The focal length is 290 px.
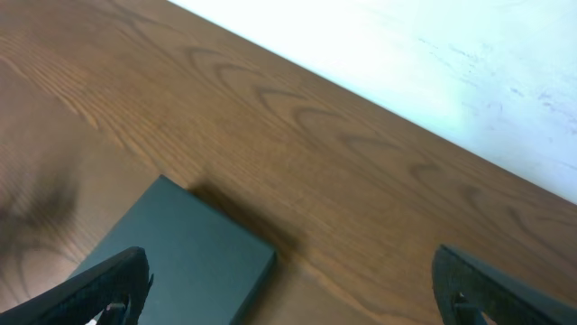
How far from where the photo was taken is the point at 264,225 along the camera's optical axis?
0.477 m

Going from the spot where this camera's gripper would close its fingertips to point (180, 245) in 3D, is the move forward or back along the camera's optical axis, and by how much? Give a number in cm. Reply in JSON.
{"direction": "forward", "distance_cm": 28.4}

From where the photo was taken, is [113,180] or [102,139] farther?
[102,139]

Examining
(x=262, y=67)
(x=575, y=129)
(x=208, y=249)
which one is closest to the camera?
(x=208, y=249)

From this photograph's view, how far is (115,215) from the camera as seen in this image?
48.4 cm

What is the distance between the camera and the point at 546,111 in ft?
1.412

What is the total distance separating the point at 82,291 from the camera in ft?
0.216

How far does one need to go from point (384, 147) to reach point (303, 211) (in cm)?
19.6

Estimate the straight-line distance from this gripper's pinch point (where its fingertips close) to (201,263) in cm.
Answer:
30.8

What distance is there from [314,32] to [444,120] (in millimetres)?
298

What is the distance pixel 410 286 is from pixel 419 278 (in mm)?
20

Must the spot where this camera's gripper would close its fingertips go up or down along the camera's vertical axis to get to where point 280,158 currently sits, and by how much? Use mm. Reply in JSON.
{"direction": "up", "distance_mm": 39}

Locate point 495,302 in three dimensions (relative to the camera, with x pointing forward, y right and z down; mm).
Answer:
(67, 49, 33)

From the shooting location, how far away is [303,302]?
427 millimetres

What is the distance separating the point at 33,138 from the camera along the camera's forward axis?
0.549m

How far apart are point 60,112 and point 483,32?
74.9cm

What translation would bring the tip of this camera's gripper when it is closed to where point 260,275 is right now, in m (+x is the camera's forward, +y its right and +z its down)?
(0.269, -0.032, 0.108)

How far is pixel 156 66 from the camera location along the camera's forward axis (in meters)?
0.630

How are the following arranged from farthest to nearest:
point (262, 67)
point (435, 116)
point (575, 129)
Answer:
point (262, 67) → point (435, 116) → point (575, 129)

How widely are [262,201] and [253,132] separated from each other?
139 millimetres

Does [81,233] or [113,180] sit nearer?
[81,233]

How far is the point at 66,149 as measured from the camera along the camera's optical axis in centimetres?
54.0

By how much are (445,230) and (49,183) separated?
682 mm

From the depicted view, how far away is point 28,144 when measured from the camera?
1.782ft

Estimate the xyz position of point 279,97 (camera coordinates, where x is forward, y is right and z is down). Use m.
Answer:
(0.593, -0.012, -0.129)

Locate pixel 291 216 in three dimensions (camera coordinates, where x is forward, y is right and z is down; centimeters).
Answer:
(48.4, 0.9, 9.1)

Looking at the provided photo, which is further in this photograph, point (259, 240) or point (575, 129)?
point (575, 129)
